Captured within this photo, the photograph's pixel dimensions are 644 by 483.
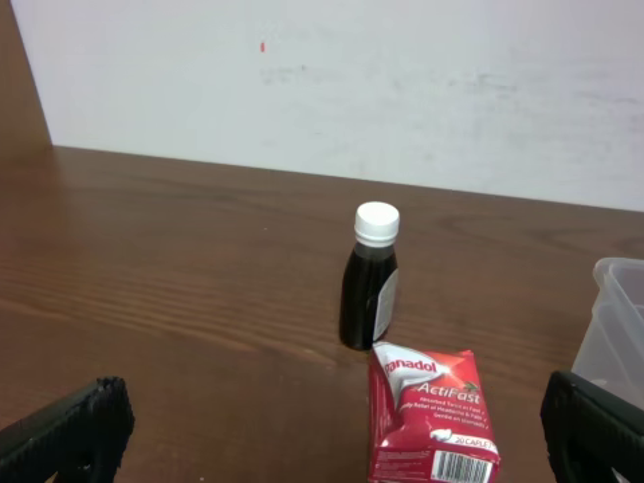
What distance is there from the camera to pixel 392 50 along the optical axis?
53.0 cm

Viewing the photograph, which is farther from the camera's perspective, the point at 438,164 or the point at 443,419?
the point at 438,164

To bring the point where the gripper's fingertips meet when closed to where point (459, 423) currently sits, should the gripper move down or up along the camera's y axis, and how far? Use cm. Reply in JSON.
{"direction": "down", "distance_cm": 6.8}

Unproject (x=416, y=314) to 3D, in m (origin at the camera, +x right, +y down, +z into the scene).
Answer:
(0.082, 0.064, 0.378)

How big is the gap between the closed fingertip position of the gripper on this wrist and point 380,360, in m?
0.206

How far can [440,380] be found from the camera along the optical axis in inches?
10.54

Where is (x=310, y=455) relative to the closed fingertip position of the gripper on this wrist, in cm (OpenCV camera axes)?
(-0.7, 9.6, 16.9)

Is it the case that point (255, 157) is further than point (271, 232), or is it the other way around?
point (255, 157)

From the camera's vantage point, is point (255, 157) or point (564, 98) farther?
point (255, 157)

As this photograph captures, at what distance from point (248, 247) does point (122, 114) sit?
0.354 meters

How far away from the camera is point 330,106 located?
1.908 ft

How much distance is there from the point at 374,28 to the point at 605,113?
29.7 cm

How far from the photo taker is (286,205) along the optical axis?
0.547 metres

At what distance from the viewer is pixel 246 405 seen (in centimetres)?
29.3

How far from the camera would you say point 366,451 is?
268 mm

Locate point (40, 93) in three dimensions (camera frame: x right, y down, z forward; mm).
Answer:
(-430, -227, 665)

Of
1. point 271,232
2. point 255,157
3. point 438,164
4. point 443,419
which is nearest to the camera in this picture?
point 443,419

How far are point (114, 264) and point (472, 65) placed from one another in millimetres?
461

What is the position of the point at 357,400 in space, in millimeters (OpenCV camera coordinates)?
(25, 110, 300)

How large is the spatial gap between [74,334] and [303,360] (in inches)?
7.22

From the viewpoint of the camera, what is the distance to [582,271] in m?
0.445

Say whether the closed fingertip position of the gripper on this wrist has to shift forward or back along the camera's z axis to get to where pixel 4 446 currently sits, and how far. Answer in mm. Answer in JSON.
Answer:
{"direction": "back", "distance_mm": 32}

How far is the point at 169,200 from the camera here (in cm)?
55.1

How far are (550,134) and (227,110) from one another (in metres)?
0.431

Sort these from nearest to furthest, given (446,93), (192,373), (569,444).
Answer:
(569,444) → (192,373) → (446,93)

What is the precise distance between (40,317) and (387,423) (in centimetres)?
29.3

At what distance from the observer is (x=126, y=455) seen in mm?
260
